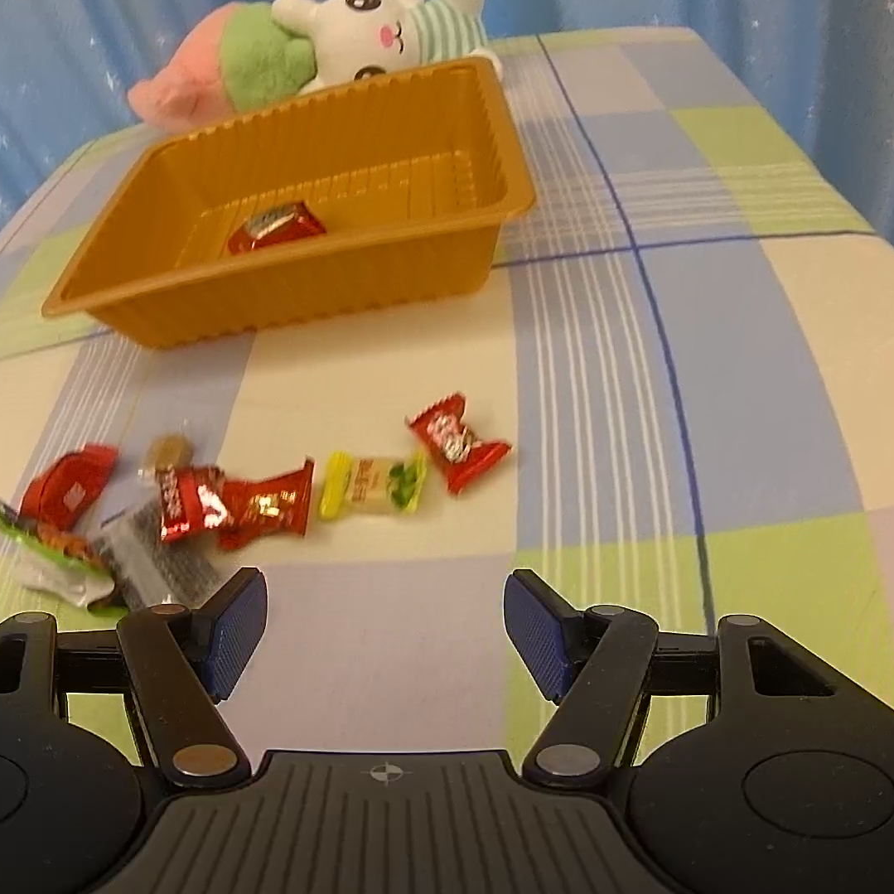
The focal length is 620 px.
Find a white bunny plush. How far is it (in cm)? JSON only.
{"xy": [366, 30], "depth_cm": 43.8}
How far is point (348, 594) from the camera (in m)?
0.243
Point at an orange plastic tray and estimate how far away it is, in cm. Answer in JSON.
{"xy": [412, 171], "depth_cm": 41.6}
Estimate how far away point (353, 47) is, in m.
0.446
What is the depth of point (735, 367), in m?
0.254
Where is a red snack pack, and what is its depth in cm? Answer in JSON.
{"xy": [462, 456], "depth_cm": 25.1}
